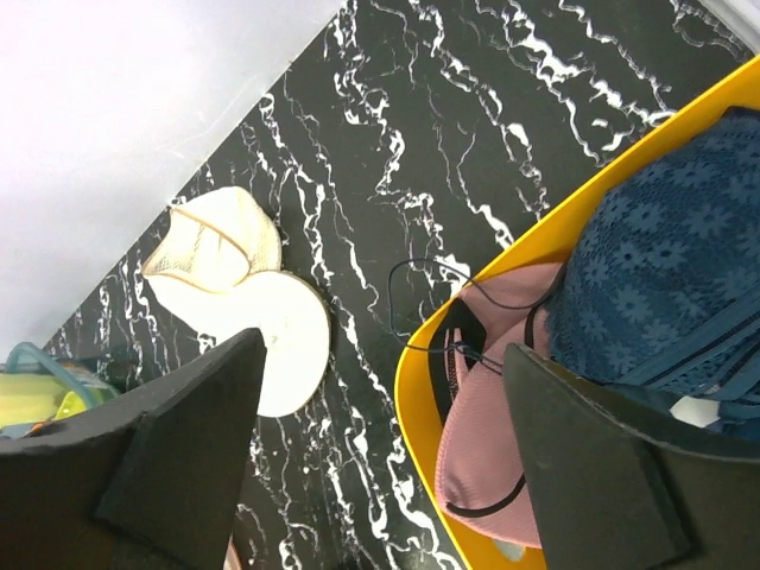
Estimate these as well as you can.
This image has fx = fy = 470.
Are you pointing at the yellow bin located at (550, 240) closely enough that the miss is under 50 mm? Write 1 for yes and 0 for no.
0

